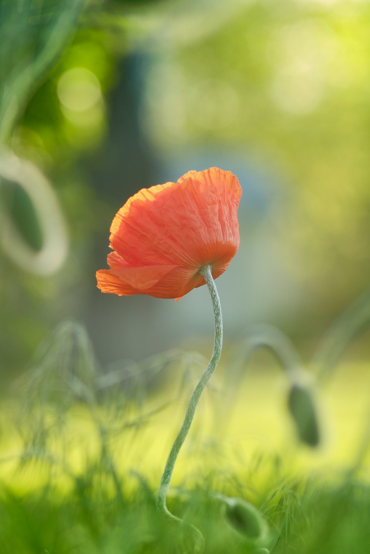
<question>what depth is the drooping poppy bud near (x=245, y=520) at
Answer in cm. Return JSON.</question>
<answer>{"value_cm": 32.9}</answer>
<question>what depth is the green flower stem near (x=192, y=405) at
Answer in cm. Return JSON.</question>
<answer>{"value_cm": 30.5}</answer>
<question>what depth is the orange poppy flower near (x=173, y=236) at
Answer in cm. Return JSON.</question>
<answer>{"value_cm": 32.0}</answer>
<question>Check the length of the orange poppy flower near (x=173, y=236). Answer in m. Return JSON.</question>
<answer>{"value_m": 0.070}</answer>
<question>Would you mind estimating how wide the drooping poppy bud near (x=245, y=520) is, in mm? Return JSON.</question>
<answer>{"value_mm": 12}</answer>
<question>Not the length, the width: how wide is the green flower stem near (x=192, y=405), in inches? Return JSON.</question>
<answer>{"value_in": 0.1}</answer>
